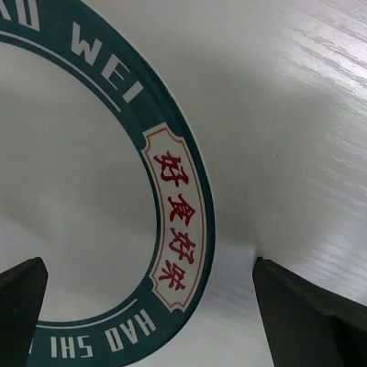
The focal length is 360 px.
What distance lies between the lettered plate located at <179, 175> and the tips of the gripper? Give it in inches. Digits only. 1.7
